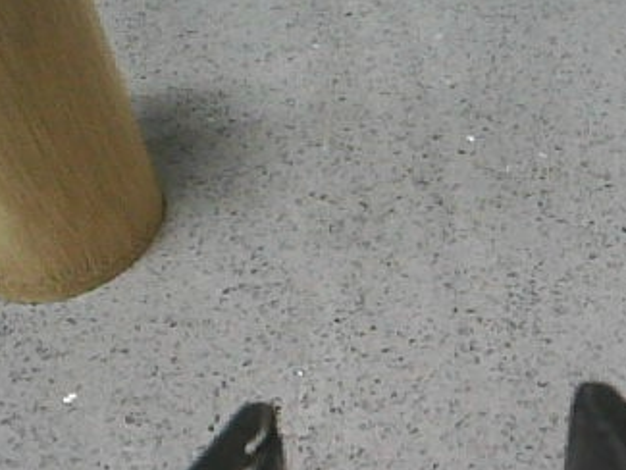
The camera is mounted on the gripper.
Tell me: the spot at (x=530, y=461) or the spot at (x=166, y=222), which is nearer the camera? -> spot at (x=530, y=461)
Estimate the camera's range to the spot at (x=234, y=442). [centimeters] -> 10.2
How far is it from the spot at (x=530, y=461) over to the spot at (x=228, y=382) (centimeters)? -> 10.6
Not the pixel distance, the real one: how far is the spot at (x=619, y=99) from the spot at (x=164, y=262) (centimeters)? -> 20.4
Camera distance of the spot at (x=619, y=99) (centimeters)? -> 40.2
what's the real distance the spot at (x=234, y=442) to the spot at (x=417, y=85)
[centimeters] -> 33.9
